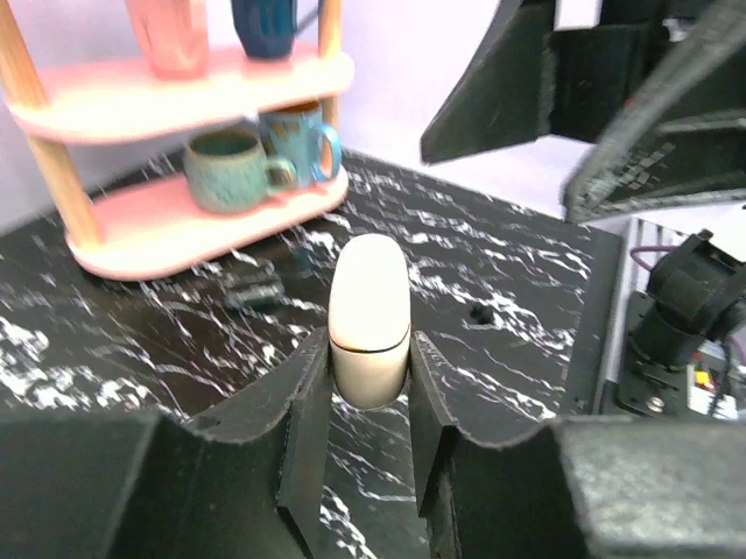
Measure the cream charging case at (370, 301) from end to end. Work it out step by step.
True size ≈ 5.2 cm
Endpoints: (370, 234), (370, 409)
Size in pixels = 409 − 234 = 175 px
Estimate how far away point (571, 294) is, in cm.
59.8
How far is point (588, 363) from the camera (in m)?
0.510
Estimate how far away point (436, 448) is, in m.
0.076
